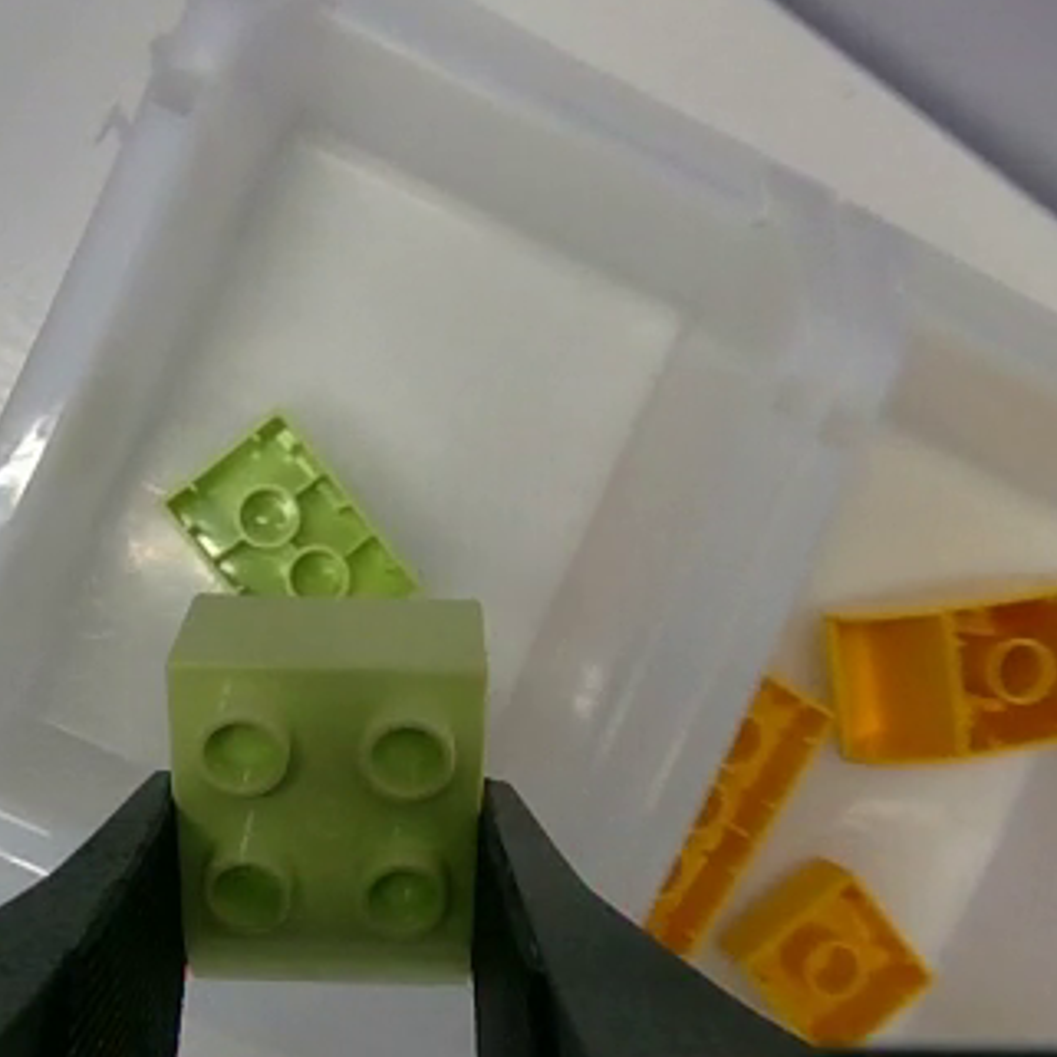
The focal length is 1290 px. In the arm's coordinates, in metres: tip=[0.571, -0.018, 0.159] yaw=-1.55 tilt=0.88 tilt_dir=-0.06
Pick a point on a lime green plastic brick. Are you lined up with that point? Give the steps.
Lime green plastic brick: pixel (330, 719)
Where the gripper would land if it went straight down: (336, 800)
Error right in the image ≈ -0.002 m
Error up in the image ≈ 0.010 m
Image right, in the arm's axes = (cos(yaw), sin(yaw)) = (cos(-1.55), sin(-1.55)) = (0.021, -1.000)
Image up, in the arm's axes = (-sin(yaw), cos(yaw)) = (1.000, 0.021)
Move = error right × image right + error up × image up = -0.002 × (0.021, -1.000) + 0.010 × (1.000, 0.021) = (0.010, 0.002) m
New position = tip + move = (0.571, -0.018) + (0.010, 0.002) = (0.581, -0.016) m
Distance to move = √(0.010² + 0.002²) = 0.010 m
Lined up (within 0.02 m)? 0.010 < 0.02, so yes
